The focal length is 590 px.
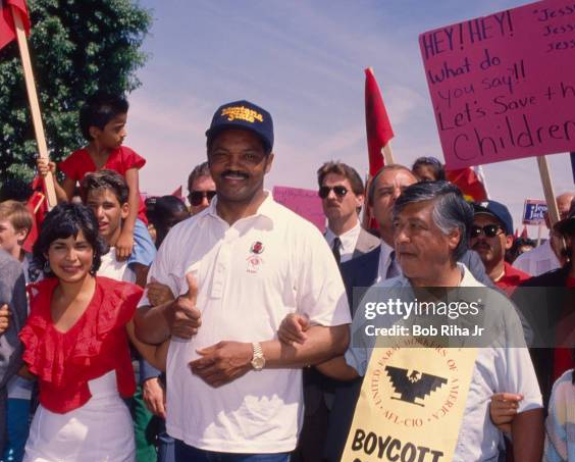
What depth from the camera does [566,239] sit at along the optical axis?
291 cm

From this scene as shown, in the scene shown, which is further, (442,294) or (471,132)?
(471,132)

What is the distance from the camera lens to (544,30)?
4012 mm

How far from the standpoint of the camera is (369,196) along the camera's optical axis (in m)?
3.85

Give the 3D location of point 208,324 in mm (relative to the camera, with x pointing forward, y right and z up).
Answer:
(2347, -313, -372)

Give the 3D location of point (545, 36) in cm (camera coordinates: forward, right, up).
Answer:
(400, 176, 132)

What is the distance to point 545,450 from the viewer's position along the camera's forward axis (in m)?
2.17

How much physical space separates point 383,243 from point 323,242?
1050 mm

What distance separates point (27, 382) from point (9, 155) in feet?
43.0

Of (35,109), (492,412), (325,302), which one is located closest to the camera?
(492,412)

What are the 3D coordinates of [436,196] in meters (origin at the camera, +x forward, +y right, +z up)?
(2.29, 0.58, 0.13)

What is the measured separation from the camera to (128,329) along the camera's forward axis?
2.77m

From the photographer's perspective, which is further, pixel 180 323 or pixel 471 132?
pixel 471 132

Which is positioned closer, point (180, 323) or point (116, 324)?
point (180, 323)

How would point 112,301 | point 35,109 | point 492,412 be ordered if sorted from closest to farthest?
1. point 492,412
2. point 112,301
3. point 35,109

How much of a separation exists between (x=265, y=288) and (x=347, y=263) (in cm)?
117

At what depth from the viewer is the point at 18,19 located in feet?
15.3

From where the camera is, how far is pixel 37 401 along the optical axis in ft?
10.2

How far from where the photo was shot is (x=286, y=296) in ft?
7.82

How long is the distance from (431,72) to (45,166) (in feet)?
9.50

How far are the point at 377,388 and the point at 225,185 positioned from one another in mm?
1042

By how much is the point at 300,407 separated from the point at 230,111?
4.19 ft

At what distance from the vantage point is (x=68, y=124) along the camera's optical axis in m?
15.1
